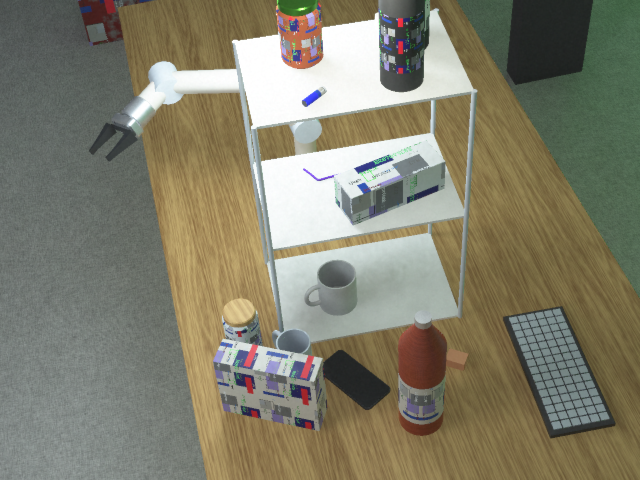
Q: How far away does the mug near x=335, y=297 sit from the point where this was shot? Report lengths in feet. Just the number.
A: 7.0
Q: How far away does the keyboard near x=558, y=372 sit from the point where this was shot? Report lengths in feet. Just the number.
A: 6.7
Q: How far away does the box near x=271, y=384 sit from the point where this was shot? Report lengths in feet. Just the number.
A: 6.3
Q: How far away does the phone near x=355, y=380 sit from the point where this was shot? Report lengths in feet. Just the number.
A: 6.8
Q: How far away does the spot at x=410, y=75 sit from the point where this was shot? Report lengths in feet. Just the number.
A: 5.7
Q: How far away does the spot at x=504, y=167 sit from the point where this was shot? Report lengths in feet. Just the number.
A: 8.2
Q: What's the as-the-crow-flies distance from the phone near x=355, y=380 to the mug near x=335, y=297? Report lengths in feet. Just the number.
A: 0.6
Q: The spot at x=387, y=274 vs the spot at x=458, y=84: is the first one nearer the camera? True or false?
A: false
